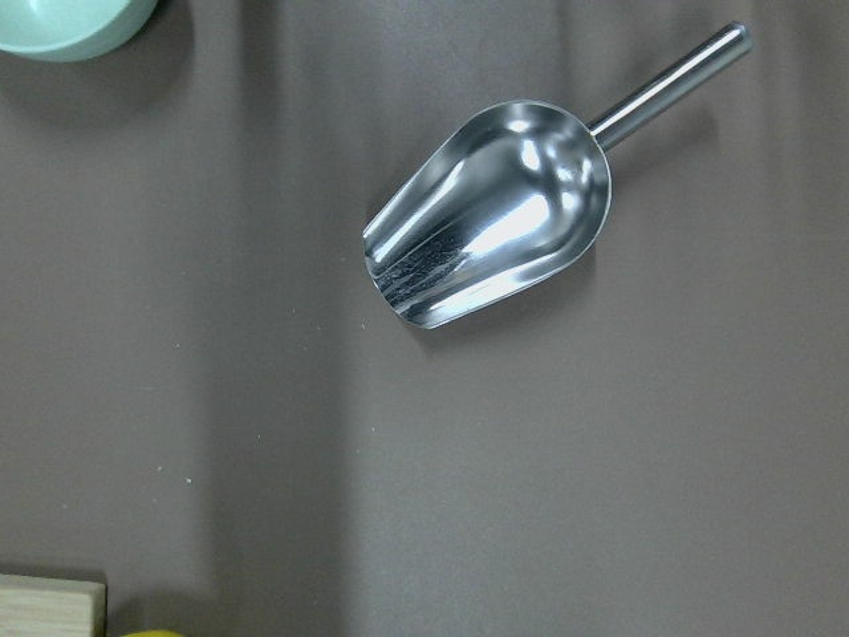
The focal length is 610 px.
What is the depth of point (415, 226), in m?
0.355
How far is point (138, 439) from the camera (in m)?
0.377
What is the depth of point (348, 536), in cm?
37.2
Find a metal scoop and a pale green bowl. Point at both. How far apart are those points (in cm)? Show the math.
Metal scoop: at (508, 202), depth ≈ 34.9 cm
Pale green bowl: at (40, 29), depth ≈ 36.7 cm
Offset across the image ≈ 29.9 cm
Depth offset = 36.7 − 34.9 = 1.8 cm
Distance = √(offset across the image² + depth offset²) = √(29.9² + 1.8²) = 30.0 cm
